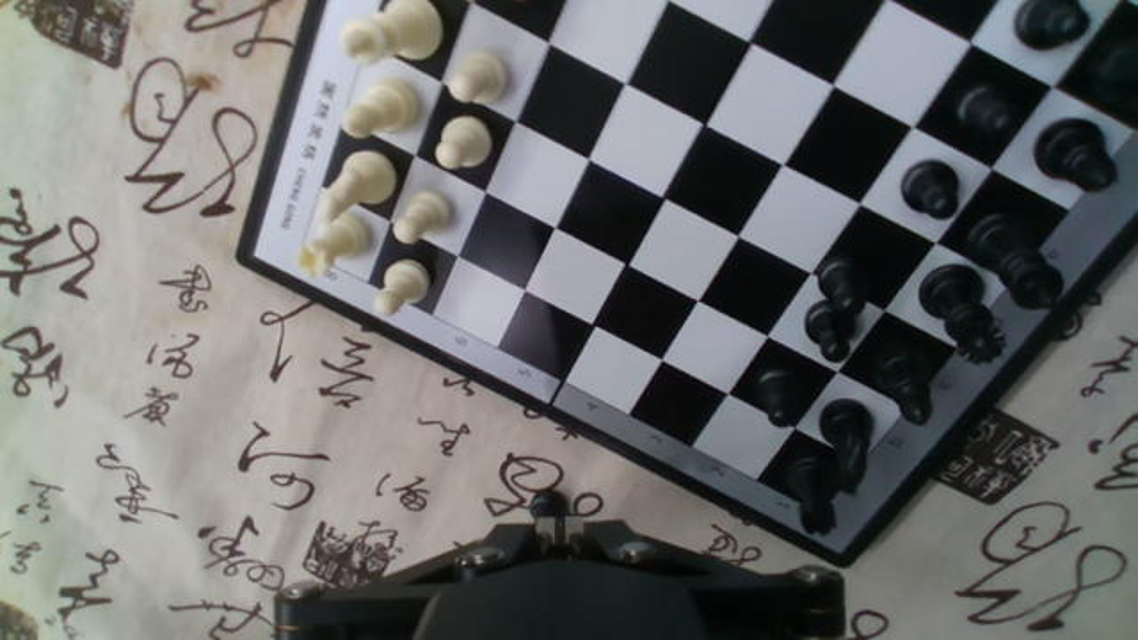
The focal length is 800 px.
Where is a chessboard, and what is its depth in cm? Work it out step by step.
Location: (744, 230)
Opposite edges: (276, 282), (1099, 282)
Apparent span = 1099 - 276 = 823 px
Actual span ≈ 23.4 cm
Depth = focal length * actual span / apparent span = 800 * 23.4 / 823 = 22.7 cm
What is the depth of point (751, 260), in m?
0.222
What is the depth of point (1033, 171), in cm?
19.9
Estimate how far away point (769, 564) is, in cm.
28.2
